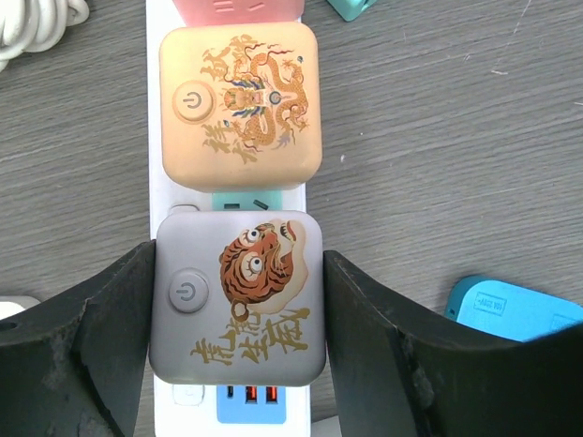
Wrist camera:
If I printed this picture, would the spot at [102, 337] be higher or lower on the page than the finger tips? Lower.
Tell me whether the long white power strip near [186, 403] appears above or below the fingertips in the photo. Below.
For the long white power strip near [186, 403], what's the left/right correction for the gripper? 28 millimeters left.
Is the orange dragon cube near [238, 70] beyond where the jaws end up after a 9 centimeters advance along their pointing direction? No.
